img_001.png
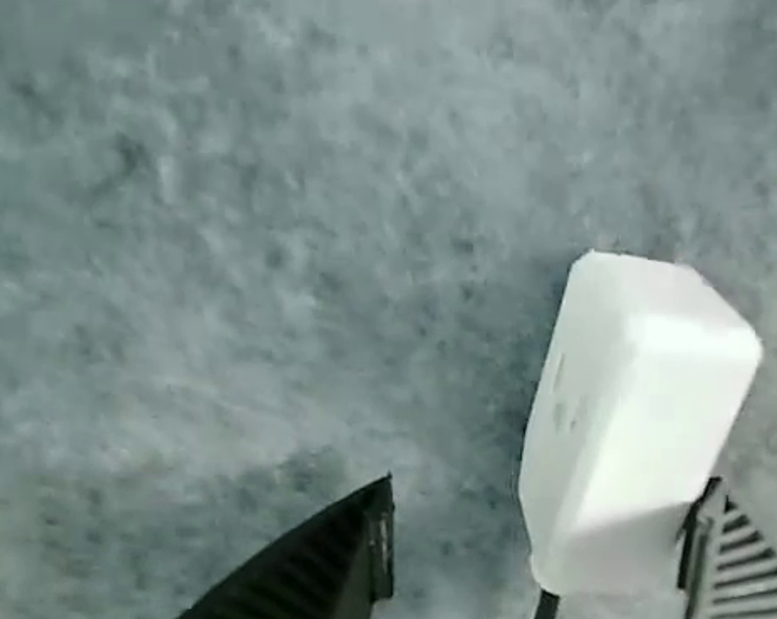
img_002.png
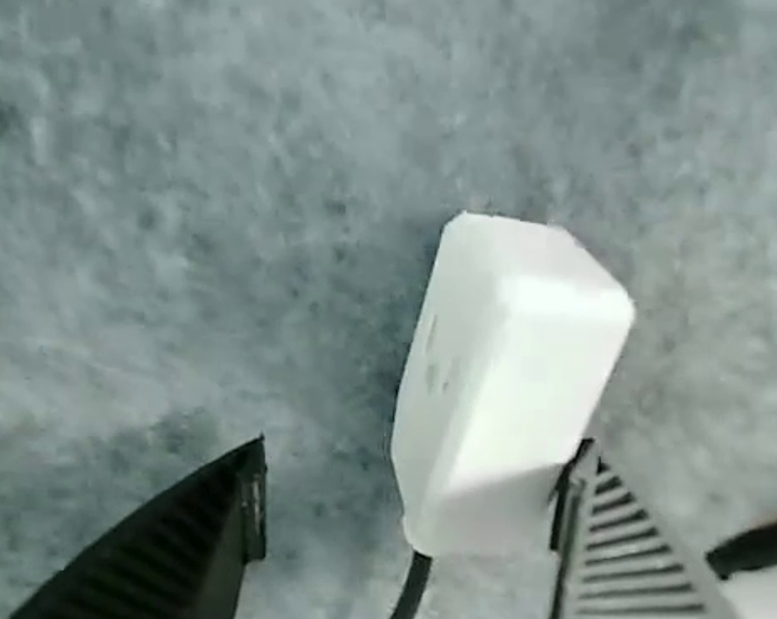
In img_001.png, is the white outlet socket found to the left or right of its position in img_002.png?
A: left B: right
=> B
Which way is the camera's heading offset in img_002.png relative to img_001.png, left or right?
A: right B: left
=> A
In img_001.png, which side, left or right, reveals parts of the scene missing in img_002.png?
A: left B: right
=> A
